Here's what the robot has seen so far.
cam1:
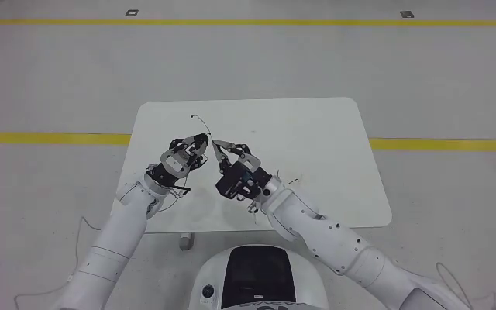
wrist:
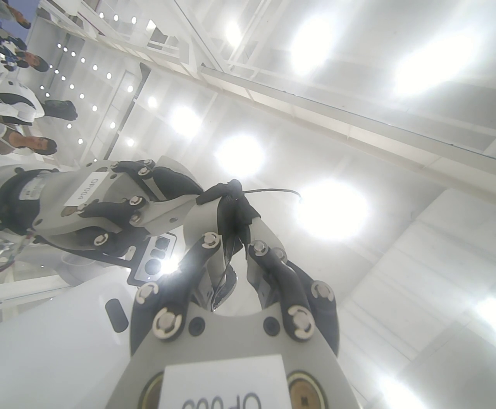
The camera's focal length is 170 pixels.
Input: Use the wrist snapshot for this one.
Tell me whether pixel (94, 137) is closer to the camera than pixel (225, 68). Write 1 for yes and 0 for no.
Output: 0
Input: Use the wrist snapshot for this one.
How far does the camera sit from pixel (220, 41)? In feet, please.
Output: 15.0
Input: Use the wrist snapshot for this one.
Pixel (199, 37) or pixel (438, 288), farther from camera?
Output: pixel (199, 37)
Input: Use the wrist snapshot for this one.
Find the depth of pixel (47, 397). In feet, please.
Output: 0.8
